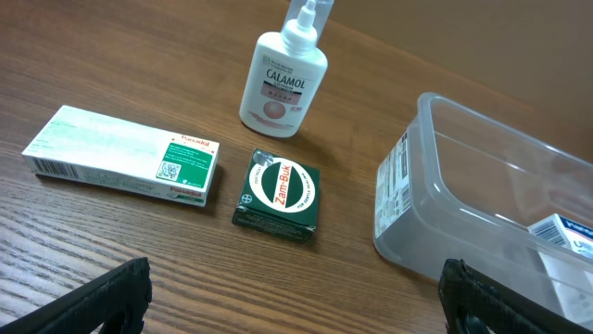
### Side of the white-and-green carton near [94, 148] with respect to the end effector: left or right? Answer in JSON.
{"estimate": "left"}

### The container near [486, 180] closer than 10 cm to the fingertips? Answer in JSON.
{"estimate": false}

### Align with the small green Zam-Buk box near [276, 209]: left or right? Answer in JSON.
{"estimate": "left"}

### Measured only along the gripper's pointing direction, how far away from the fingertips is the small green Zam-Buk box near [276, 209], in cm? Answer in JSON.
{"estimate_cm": 11.9}

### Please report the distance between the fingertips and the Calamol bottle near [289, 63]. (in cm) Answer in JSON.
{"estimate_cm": 18.9}

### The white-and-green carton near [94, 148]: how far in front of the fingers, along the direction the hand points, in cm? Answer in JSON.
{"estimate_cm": 12.1}

